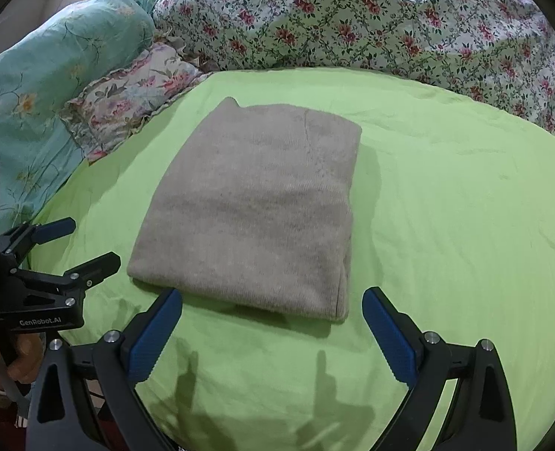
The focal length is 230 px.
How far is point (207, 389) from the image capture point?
0.522 ft

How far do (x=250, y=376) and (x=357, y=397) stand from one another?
0.305 ft

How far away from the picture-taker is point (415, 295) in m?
0.180

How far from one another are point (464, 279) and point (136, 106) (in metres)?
0.749

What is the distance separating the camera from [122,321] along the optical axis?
0.675 feet

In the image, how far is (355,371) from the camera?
0.156 m

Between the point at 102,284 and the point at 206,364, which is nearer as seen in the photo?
the point at 206,364

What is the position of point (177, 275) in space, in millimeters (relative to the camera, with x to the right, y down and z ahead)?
(-93, 46, 195)

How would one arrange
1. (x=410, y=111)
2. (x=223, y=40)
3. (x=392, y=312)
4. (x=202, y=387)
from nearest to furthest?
(x=392, y=312) < (x=202, y=387) < (x=410, y=111) < (x=223, y=40)

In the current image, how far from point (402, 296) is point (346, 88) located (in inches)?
15.73

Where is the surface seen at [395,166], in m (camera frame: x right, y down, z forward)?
(0.162, -0.080, 0.277)

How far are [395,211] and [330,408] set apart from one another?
21.5 centimetres

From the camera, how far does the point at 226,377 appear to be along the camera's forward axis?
0.165 m

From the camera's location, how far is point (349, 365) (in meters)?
0.160

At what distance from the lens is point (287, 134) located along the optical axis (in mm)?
265

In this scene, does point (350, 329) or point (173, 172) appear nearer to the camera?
point (350, 329)

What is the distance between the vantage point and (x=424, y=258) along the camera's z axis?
0.199 m

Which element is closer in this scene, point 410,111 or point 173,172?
point 173,172

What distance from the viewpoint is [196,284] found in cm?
18.8

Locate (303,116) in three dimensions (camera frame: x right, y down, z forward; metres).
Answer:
(0.037, -0.149, 0.287)

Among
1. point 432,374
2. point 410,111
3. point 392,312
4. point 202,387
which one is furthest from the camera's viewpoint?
point 410,111

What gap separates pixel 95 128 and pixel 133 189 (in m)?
0.329

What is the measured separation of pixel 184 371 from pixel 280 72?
0.602m
